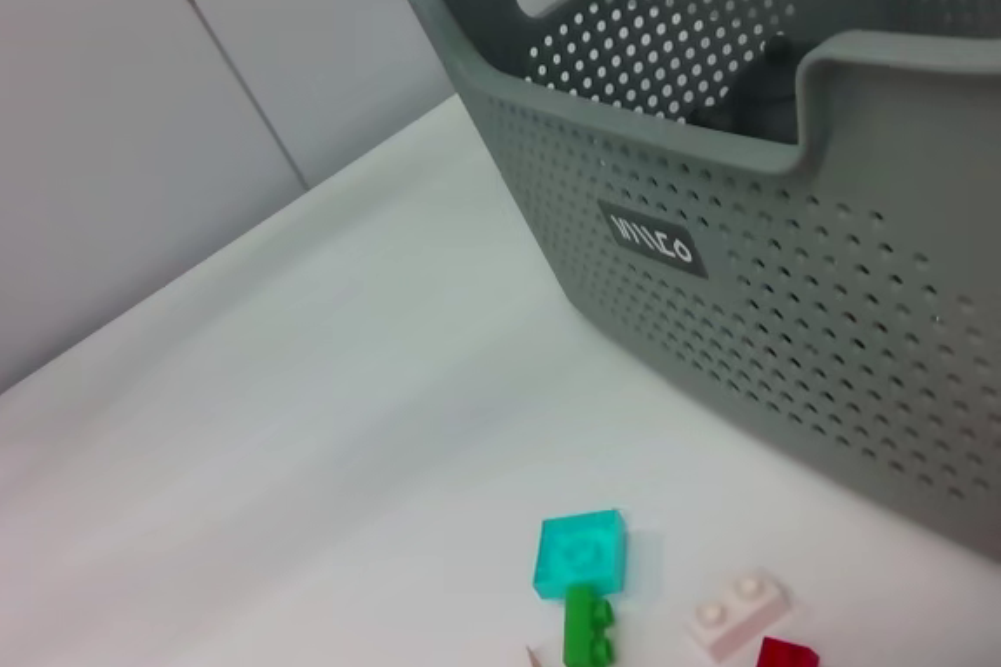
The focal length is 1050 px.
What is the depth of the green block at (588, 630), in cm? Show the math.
Physical span ≈ 1.5 cm
Edges: (564, 630), (608, 630)
Apparent span = 608 - 564 = 44 px
Depth = focal length × physical span / apparent span = 1050 × 1.5 / 44 = 35.8 cm
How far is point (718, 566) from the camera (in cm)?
37.7
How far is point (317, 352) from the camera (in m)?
0.633
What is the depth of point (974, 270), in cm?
25.2
